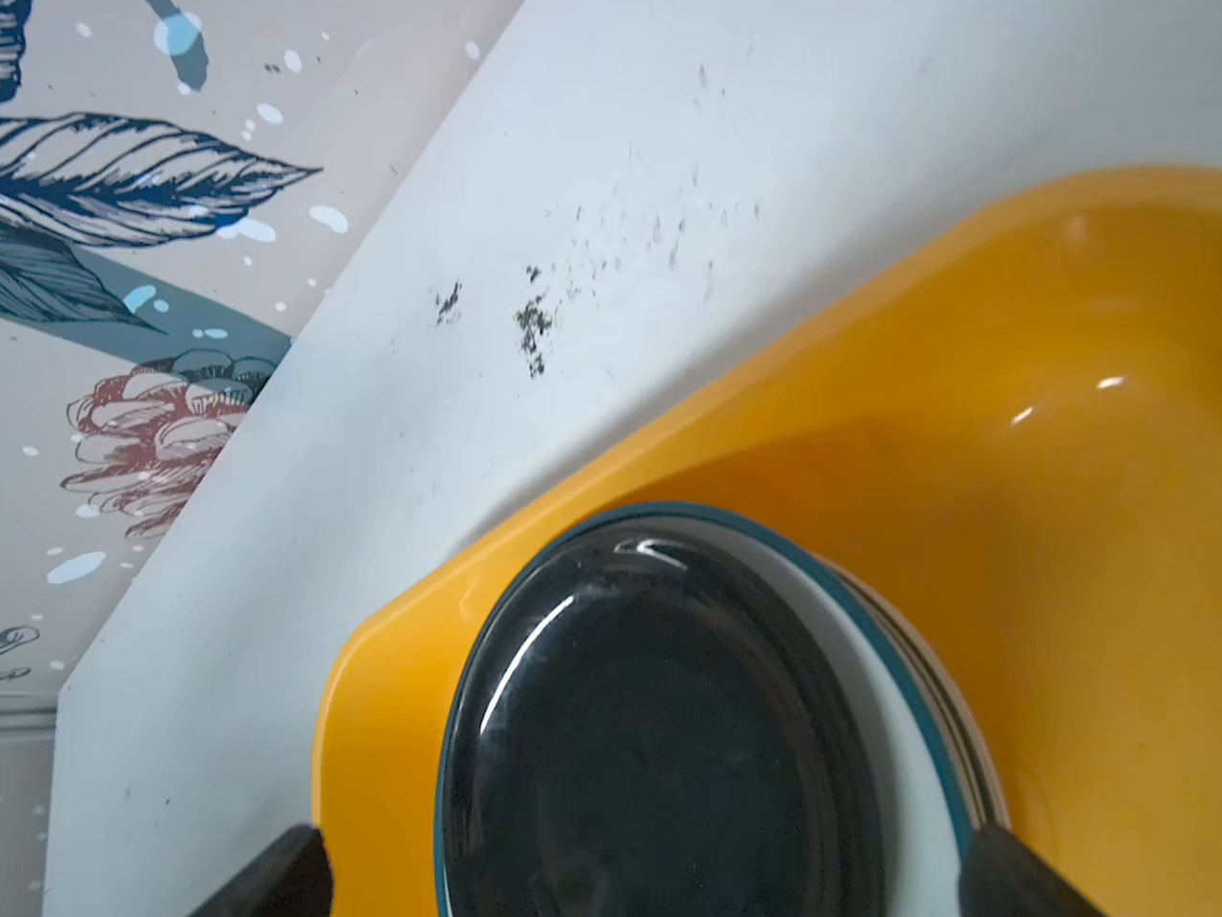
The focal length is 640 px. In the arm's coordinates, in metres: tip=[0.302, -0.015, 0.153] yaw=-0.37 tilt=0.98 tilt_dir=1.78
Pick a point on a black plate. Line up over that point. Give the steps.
Black plate: at (664, 838)
Where the gripper would land: (846, 796)
Gap right in the image ≈ -0.060 m
Gap up in the image ≈ -0.016 m
Image right, in the arm's axes = (cos(yaw), sin(yaw)) = (cos(-0.37), sin(-0.37)) = (0.932, -0.362)
Image up, in the arm's axes = (-sin(yaw), cos(yaw)) = (0.362, 0.932)
Move = gap right × image right + gap up × image up = -0.060 × (0.932, -0.362) + (-0.016) × (0.362, 0.932) = (-0.062, 0.007) m
Goal = tip + move = (0.302, -0.015) + (-0.062, 0.007) = (0.240, -0.008) m
Length of the move = √((-0.062)² + 0.007²) = 0.062 m
Already lined up (within 0.02 m)? 0.062 ≥ 0.02, so no
